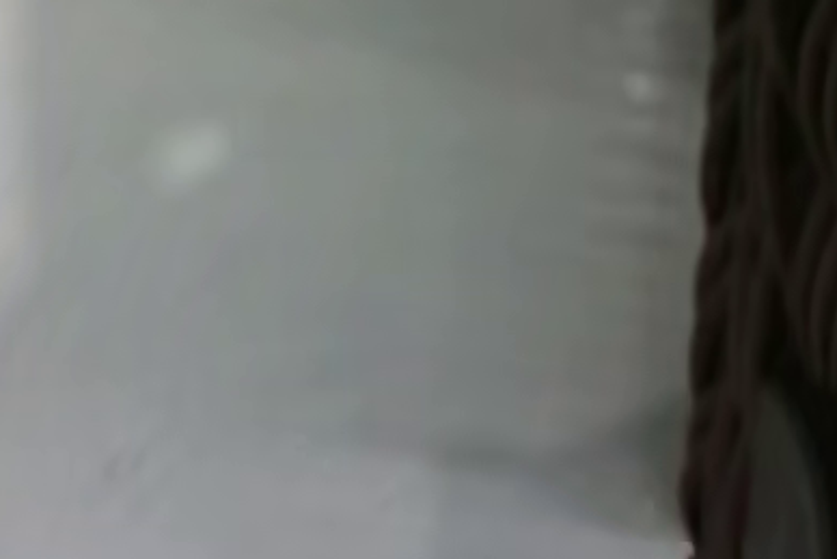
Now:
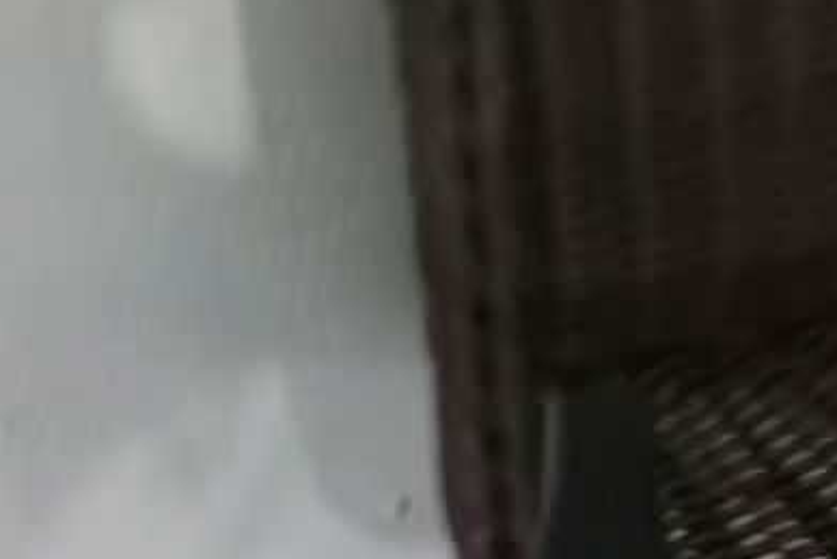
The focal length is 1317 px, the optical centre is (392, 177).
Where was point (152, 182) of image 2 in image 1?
[479, 153]
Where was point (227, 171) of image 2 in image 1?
[594, 180]
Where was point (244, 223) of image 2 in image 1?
[586, 271]
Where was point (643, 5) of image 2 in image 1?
out of view
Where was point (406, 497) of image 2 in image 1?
out of view
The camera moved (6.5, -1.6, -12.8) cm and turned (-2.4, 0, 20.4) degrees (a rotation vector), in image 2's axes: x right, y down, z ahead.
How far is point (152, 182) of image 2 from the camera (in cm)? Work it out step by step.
In image 1: (479, 153)
Lens distortion: small
With the camera's turn undone = (479, 153) rotated by (2.4, 0, -20.4) degrees = (456, 70)
Disparity in x = 456 - 152 = 304 px
Pixels from centre = 456 - 392 = 64 px
Depth = (focal length · move right - pixels from centre · move ahead) / disparity = (1317 · 6.5 - 64 · (-12.8)) / 304 = (8560.5 - (-819.2)) / 304 = 9379.7 / 304 = 30.9 cm
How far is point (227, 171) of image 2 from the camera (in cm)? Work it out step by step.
In image 1: (594, 180)
Lens distortion: small
With the camera's turn undone = (594, 180) rotated by (2.4, 0, -20.4) degrees = (573, 55)
Disparity in x = 573 - 227 = 346 px
Pixels from centre = 573 - 392 = 181 px
Depth = (focal length · move right - pixels from centre · move ahead) / disparity = (1317 · 6.5 - 181 · (-12.8)) / 346 = (8560.5 - (-2316.8)) / 346 = 10877.3 / 346 = 31.4 cm
